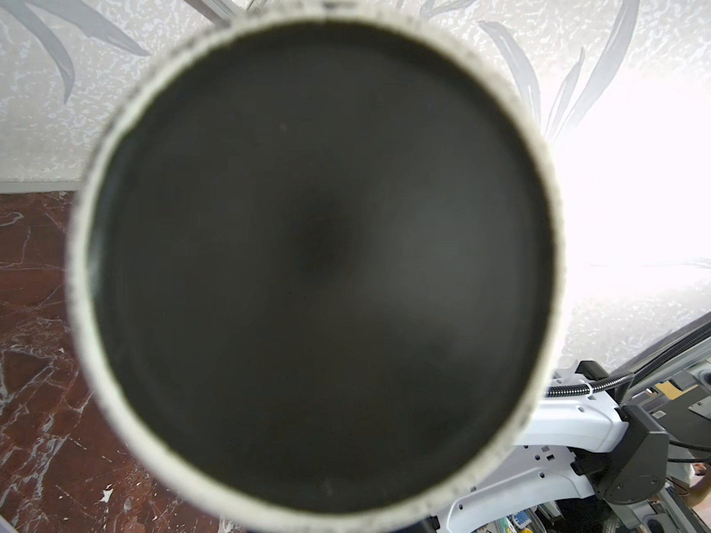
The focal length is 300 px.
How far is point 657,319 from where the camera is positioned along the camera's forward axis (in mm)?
635

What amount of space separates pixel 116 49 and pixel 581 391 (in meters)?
0.765

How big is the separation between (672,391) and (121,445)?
977 millimetres

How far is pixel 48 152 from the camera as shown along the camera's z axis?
461 millimetres

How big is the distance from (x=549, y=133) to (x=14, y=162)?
2.957 feet

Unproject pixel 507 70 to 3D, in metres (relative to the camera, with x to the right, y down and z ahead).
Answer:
(0.278, -0.337, 0.566)

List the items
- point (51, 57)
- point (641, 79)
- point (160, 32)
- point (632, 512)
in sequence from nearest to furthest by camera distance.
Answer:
point (51, 57) → point (160, 32) → point (641, 79) → point (632, 512)

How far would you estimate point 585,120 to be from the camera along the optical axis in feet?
1.858

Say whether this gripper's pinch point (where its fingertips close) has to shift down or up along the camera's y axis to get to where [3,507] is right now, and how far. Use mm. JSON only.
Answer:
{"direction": "down", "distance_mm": 143}

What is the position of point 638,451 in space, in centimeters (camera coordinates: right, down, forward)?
(28.2, 17.4, 31.5)

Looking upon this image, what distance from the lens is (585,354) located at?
2.209ft

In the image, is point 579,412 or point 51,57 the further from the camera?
point 51,57

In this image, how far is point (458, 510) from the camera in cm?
39.7

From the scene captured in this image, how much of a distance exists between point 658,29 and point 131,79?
887 mm

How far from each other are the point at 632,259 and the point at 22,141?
1067 mm

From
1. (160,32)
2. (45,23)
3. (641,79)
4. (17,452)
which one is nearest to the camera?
(17,452)

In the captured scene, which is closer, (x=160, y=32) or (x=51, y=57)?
(x=51, y=57)

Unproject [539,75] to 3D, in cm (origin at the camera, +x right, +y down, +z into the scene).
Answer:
(33.2, -32.4, 56.1)

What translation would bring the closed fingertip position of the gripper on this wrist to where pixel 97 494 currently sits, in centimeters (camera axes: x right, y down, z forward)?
(-25.7, 16.6, 19.5)

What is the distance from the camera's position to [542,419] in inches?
12.68

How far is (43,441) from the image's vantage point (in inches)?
11.15

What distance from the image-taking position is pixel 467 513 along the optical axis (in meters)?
0.393

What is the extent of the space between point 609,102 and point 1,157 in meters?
0.989

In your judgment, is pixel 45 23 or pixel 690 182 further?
pixel 690 182

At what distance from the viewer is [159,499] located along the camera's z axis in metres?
0.324

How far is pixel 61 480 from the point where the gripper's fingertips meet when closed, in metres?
0.365

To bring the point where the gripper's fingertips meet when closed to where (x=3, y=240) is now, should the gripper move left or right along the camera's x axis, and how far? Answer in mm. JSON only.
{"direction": "left", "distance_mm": 455}
